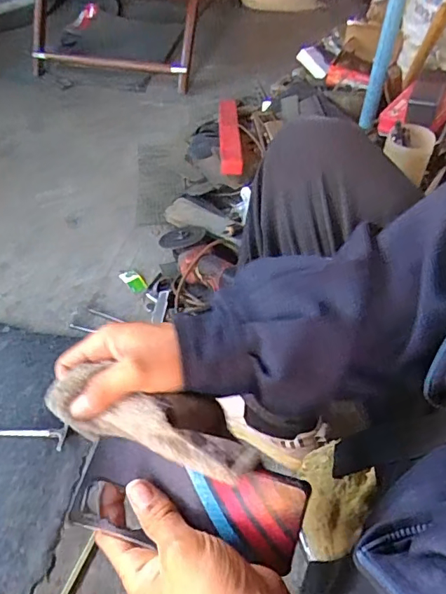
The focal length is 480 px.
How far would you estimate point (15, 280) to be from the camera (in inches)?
38.71

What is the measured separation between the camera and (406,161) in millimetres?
758

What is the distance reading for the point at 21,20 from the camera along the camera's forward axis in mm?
1333

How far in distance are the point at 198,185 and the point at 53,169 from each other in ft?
1.30

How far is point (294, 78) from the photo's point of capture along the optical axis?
1.22 meters

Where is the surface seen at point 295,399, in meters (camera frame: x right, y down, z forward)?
(0.054, 0.076, 0.357)

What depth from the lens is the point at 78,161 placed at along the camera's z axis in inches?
48.87

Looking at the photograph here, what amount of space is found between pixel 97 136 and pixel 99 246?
1.308 feet

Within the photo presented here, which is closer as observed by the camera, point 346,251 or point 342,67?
point 346,251

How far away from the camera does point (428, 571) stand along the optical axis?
0.20 meters

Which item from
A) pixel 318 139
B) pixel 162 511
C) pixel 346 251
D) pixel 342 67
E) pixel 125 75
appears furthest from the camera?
pixel 125 75

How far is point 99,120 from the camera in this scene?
4.267 feet

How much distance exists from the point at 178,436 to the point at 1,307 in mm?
729

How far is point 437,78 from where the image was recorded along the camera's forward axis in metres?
0.79

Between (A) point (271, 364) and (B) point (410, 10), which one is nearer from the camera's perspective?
(A) point (271, 364)

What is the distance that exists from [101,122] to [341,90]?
0.66m

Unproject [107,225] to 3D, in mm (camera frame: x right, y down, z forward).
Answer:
(-263, -162, 1083)

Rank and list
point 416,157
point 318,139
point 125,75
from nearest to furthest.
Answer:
point 318,139, point 416,157, point 125,75

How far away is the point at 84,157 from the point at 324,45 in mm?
652

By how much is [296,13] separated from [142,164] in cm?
65.3

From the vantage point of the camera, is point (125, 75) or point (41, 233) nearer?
point (41, 233)

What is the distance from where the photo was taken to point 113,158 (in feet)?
4.04

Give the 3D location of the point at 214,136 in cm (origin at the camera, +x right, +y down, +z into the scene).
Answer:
(-2.0, -40.4, 119.2)
